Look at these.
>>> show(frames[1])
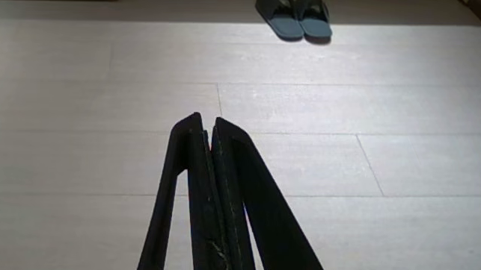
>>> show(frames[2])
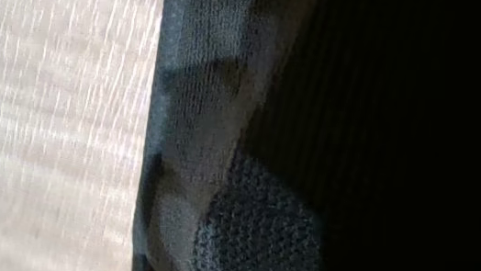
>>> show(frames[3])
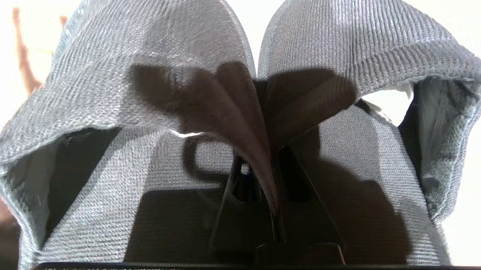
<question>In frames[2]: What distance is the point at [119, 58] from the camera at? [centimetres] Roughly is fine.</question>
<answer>13</answer>
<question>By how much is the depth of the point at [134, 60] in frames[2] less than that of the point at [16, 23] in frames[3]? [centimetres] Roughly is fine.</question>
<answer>28</answer>
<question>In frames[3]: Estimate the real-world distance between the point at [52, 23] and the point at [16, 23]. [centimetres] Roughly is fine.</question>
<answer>7</answer>
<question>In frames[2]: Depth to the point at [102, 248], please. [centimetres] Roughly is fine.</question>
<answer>14</answer>
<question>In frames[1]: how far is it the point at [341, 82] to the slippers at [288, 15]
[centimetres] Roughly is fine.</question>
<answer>34</answer>
